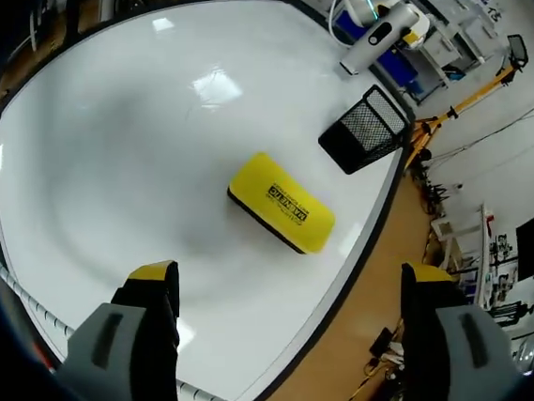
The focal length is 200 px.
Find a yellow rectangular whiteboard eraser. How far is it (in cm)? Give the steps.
Position in the image: (261, 189)
Edge pixels: (240, 169), (325, 243)
Size in the image = sqrt((325 - 240)^2 + (243 - 169)^2) = 113 px
Physical size ≈ 11.0 cm
Distance = focal length * physical size / size in the image = 200 * 11.0 / 113 = 19.5 cm
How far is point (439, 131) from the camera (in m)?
1.744
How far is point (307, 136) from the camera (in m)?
0.270
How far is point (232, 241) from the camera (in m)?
0.175
